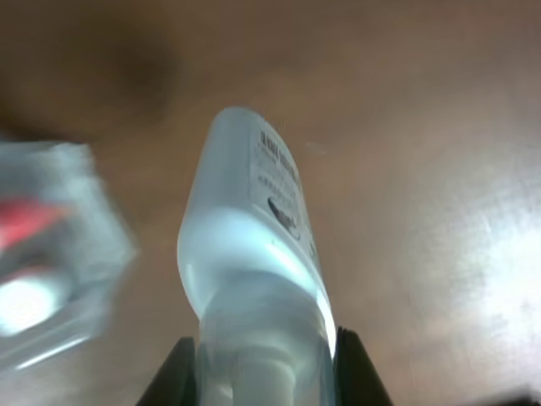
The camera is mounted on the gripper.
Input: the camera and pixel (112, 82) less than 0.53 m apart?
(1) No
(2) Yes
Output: (2) Yes
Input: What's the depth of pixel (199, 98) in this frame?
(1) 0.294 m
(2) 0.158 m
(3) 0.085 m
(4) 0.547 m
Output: (1) 0.294 m
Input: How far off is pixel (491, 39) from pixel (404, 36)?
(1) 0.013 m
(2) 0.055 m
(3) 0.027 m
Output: (2) 0.055 m
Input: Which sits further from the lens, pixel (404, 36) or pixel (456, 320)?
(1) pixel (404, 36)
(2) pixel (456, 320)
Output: (2) pixel (456, 320)
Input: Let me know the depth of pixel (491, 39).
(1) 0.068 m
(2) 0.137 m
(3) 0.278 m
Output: (3) 0.278 m
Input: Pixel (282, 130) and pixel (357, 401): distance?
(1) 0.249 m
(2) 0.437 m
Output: (1) 0.249 m
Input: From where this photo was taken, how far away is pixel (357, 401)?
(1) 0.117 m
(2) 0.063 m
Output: (2) 0.063 m
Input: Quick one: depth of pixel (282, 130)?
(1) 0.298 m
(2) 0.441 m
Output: (1) 0.298 m
